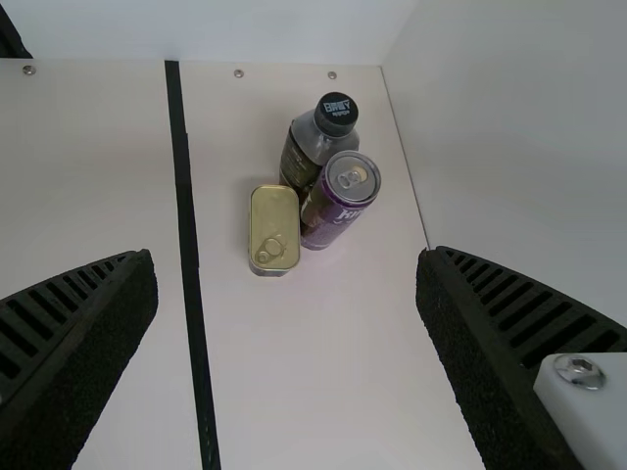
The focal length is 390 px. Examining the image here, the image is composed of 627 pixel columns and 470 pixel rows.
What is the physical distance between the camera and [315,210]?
39.1 cm

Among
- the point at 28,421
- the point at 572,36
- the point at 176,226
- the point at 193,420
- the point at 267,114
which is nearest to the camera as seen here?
the point at 28,421

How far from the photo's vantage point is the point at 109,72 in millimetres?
495

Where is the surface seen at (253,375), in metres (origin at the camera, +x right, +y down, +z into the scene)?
(-0.067, 0.155, 0.422)

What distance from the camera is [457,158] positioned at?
0.462 meters

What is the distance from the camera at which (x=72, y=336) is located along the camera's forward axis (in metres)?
0.074

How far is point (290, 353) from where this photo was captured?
43.9cm

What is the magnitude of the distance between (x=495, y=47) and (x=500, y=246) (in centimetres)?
20.5

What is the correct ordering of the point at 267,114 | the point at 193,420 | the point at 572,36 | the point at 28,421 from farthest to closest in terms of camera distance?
the point at 267,114, the point at 193,420, the point at 572,36, the point at 28,421

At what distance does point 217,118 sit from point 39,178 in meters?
0.219

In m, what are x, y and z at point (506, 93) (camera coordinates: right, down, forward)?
(0.192, -0.141, 0.382)

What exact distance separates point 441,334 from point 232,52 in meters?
0.536

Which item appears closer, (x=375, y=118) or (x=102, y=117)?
(x=102, y=117)

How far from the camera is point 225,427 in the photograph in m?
0.399

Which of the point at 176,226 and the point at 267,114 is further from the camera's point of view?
the point at 267,114

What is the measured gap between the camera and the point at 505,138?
0.390 meters

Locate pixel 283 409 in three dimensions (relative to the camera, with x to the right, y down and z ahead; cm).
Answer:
(-3.3, 19.1, 41.8)

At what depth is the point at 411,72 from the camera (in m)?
0.530

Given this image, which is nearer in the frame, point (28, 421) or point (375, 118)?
point (28, 421)

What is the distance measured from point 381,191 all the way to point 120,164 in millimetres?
337

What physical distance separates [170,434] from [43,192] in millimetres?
300

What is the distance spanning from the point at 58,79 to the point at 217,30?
207 mm

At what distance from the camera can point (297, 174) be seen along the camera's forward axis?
0.427 meters
